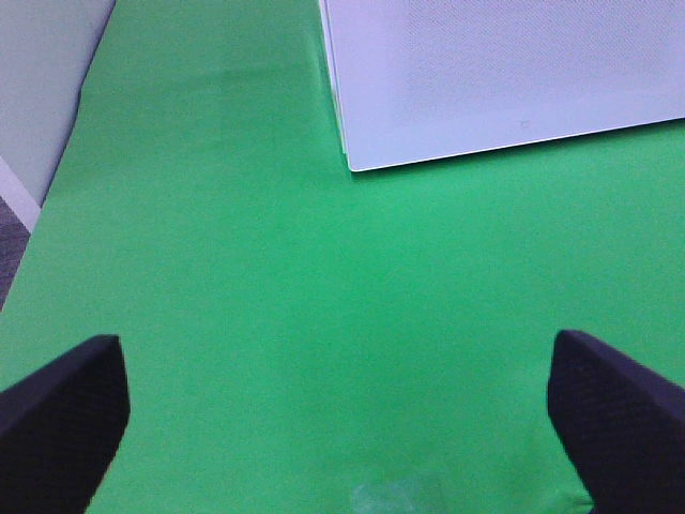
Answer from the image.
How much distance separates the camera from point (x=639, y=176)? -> About 0.494 m from the camera.
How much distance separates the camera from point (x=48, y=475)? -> About 0.091 m from the camera.
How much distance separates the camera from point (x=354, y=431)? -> About 0.371 m from the camera.
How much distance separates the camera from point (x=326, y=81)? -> About 0.674 m from the camera.
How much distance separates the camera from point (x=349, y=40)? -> About 0.424 m from the camera.
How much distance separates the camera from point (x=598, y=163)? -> About 0.512 m from the camera.
